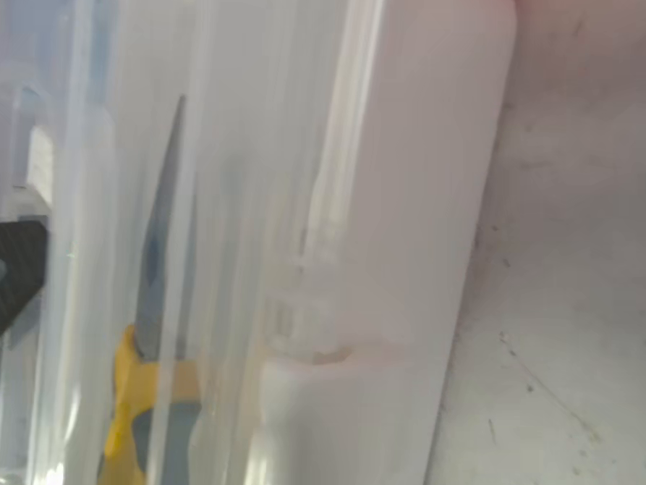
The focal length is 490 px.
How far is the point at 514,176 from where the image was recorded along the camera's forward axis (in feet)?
0.552

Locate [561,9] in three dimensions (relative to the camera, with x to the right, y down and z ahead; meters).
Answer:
(0.063, -0.061, 0.162)

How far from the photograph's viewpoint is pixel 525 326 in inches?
6.42

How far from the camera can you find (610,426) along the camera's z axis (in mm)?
148

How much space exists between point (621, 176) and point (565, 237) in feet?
0.061

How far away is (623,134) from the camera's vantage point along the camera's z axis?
15.1 cm

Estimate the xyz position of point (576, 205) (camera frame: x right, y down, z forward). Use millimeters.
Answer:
(65, -9, 157)

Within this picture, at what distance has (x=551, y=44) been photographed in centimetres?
16.3

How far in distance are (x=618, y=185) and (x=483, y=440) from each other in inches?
3.04

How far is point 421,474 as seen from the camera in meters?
0.170

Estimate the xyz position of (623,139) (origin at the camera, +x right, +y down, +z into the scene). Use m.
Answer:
(0.073, -0.024, 0.151)

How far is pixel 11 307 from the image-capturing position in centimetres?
13.8

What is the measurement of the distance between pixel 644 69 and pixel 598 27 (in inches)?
0.63

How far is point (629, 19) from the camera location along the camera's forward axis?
151 millimetres

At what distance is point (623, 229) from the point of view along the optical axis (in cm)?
15.0
